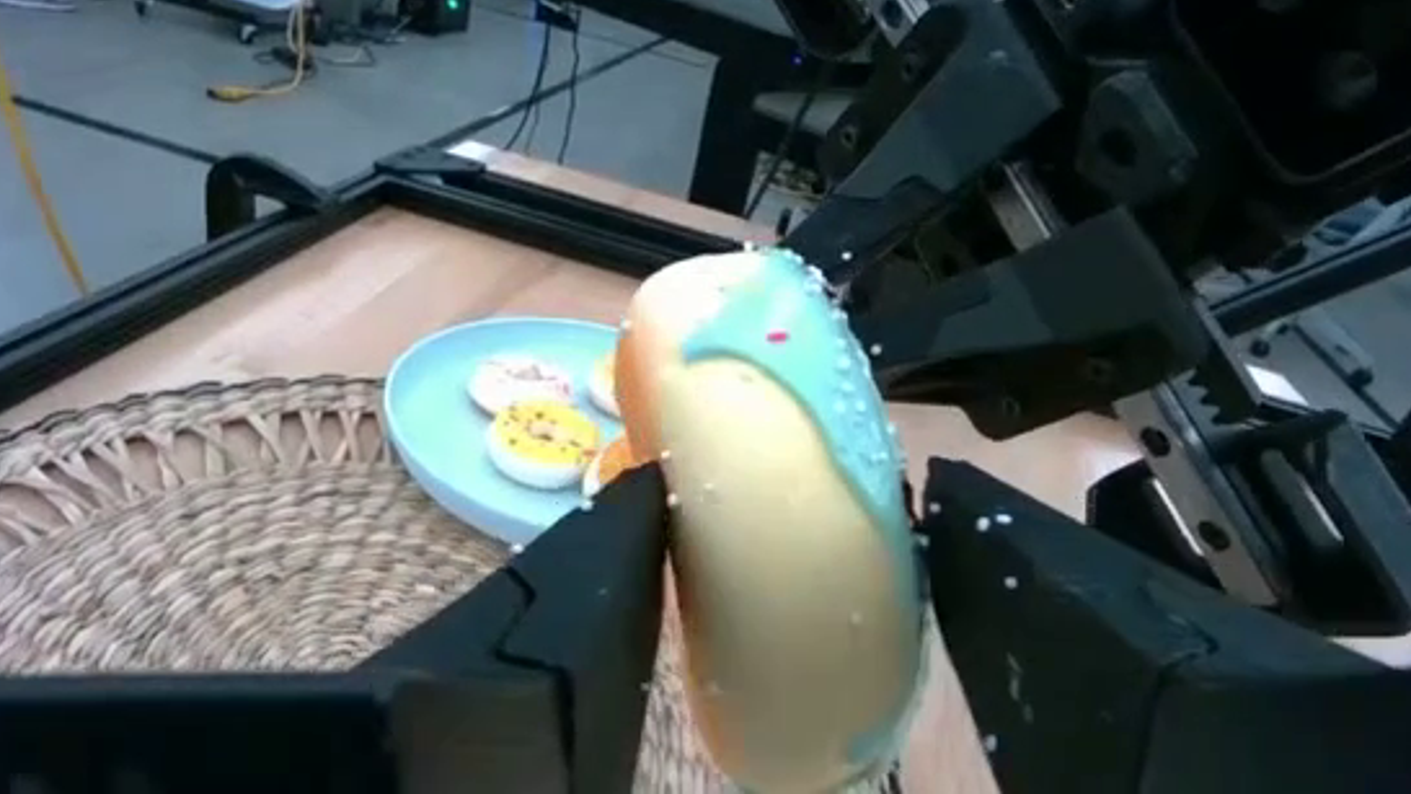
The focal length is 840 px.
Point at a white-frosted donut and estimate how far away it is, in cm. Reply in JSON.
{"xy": [515, 378], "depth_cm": 39.6}
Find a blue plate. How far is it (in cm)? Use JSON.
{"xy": [435, 420], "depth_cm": 36.2}
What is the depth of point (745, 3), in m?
0.92
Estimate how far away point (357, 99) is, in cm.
322.7
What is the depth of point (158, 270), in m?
0.42
